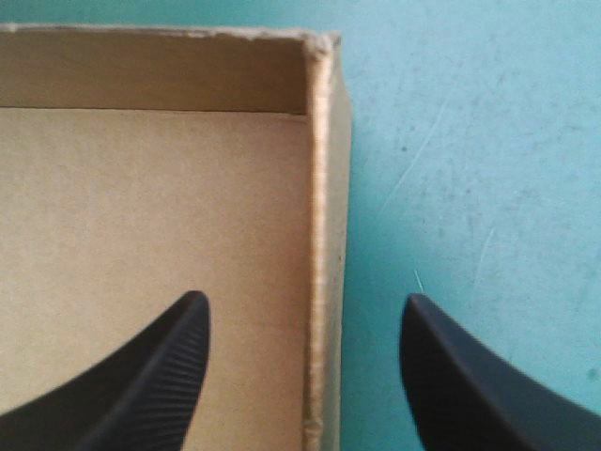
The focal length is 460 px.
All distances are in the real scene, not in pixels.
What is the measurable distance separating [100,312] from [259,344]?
74 millimetres

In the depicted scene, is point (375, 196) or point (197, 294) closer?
point (197, 294)

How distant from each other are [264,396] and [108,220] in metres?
0.105

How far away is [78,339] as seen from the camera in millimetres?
213

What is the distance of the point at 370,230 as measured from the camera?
0.201 meters

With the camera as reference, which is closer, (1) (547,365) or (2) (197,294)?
(2) (197,294)

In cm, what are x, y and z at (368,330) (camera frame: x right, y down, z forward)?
(3.0, 5.5, 20.1)

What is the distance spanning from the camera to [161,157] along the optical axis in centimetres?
20.8

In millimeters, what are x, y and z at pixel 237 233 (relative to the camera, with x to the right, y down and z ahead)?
(-27, 13, 204)

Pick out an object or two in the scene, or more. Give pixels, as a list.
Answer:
- end wall (320, 188)

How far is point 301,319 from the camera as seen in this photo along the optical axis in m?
0.201

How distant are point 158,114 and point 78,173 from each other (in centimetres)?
4.6

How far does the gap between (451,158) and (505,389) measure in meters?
0.132

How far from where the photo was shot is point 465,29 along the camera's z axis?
0.194m

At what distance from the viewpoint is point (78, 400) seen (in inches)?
2.80

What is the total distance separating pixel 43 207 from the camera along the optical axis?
214 millimetres

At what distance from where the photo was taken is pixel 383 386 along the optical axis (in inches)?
7.91
